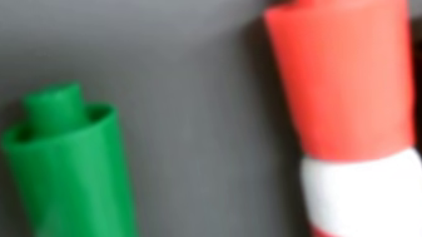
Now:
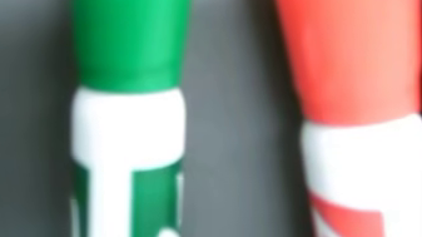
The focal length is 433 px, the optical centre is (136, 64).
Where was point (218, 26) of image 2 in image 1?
[215, 64]
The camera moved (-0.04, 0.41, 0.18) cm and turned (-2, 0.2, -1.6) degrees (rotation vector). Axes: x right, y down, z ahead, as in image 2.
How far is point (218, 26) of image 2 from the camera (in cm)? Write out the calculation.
Match in image 1: (215, 64)
Lens distortion: small
Without the rotation = (215, 64) rotated by (2, -0.2, 1.6) degrees = (214, 51)
Shift in y = 51 - 26 = 25 px
Pixels from centre = 51 - 64 = -13 px
Depth = (focal length * move down - pixels from centre * move ahead) / shift = (433 * 0.41 - (-13) * 0.18) / 25 = (177.53 - (-2.34)) / 25 = 179.87 / 25 = 7.2 cm
